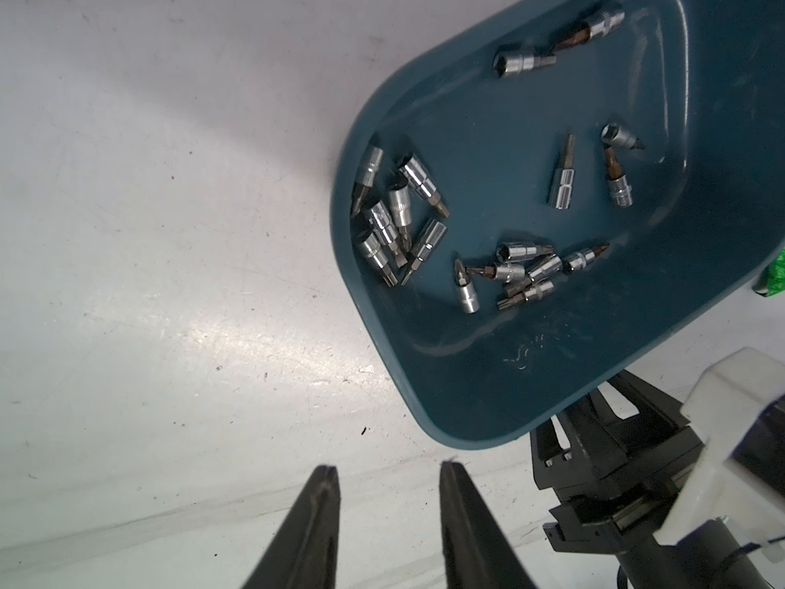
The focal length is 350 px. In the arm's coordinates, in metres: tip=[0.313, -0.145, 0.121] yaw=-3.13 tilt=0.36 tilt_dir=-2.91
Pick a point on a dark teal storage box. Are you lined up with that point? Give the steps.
Dark teal storage box: at (718, 69)
Where the gripper would land: (301, 304)
Offset right in the image ≈ 0.233 m
Offset up in the image ≈ 0.110 m
Image right, in the arm's axes = (cos(yaw), sin(yaw)) = (cos(-3.13), sin(-3.13)) = (-1.000, -0.012)
Image up, in the arm's axes = (-sin(yaw), cos(yaw)) = (0.012, -1.000)
Move = offset right · image right + offset up · image up = 0.233 · (-1.000, -0.012) + 0.110 · (0.012, -1.000) = (-0.232, -0.113) m
New position = tip + move = (0.313, -0.145) + (-0.232, -0.113) = (0.081, -0.258) m
Length of the move = √((-0.232)² + (-0.113)²) = 0.258 m
Lined up (within 0.02 m)? 0.258 ≥ 0.02, so no
